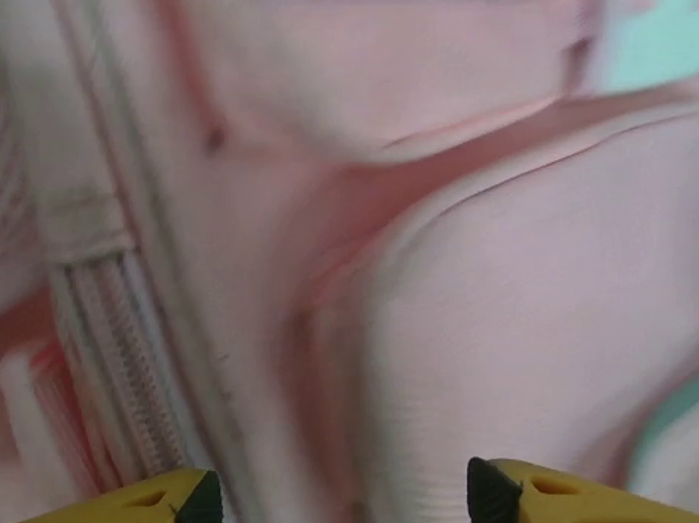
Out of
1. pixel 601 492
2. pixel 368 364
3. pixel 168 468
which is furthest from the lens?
pixel 368 364

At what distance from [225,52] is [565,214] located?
0.10 meters

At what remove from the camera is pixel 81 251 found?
86 millimetres

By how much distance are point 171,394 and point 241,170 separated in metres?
0.04

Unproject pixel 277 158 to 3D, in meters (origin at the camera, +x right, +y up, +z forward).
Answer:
(-0.014, 0.019, 0.109)

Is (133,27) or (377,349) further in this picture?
(377,349)

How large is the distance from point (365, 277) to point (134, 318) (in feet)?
0.15

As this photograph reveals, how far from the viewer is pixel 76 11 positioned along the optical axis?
81 mm

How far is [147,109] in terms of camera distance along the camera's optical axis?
8.7 cm

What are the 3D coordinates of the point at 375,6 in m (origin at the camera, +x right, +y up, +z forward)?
(0.005, 0.049, 0.113)

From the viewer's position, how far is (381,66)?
0.12 meters

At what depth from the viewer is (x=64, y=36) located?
0.263 feet

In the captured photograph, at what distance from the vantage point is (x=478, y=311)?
13.5 centimetres

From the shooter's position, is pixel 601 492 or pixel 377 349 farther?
pixel 377 349

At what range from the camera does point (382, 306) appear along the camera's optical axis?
0.12 meters

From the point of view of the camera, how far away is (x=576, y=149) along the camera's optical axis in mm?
156

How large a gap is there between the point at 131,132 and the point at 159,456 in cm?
5.3

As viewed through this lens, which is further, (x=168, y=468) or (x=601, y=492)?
(x=168, y=468)

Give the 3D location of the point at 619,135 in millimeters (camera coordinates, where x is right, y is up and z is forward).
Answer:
(78, 36, 169)

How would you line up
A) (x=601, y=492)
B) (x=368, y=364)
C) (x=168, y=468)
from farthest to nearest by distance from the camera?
(x=368, y=364)
(x=168, y=468)
(x=601, y=492)

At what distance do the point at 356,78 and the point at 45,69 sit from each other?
0.06 metres

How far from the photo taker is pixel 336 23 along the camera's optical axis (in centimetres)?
10.8
